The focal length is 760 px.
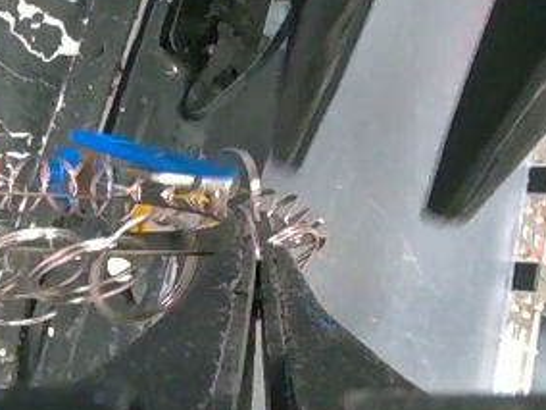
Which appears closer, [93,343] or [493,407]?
[493,407]

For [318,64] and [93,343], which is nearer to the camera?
[318,64]

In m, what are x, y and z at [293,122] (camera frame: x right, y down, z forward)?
(0.003, -0.013, 0.121)

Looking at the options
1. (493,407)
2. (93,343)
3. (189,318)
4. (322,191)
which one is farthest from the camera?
(322,191)

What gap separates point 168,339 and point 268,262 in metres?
0.04

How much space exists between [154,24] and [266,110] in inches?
4.04

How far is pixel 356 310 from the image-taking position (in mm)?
583

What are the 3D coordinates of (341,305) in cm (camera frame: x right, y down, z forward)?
(5.1, 7.4, 56.7)

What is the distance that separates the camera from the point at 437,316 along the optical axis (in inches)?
26.64

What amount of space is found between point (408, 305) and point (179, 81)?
298mm

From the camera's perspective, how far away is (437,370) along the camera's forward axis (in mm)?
678

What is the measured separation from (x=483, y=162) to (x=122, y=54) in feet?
1.08

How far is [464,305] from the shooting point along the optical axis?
71.2cm

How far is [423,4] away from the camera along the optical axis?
0.65 meters

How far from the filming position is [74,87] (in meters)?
0.40

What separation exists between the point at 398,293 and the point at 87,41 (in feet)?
1.13

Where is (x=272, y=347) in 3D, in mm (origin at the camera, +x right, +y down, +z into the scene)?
(0, 17, 94)

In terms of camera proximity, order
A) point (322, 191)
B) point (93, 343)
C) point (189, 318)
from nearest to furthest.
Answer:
point (189, 318) < point (93, 343) < point (322, 191)

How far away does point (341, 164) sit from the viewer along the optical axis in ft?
1.86

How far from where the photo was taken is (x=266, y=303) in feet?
0.36

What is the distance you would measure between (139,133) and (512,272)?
500mm

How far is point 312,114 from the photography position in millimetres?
120
